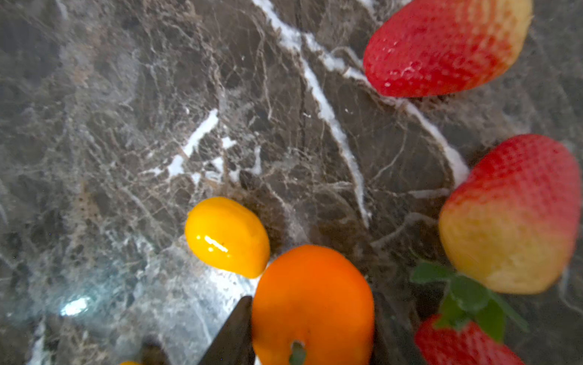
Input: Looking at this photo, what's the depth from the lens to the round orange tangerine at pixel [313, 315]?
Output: About 3.0 inches.
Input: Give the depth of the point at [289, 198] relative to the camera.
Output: About 4.8 inches.
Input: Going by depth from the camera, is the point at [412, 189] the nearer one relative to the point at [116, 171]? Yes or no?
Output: Yes.
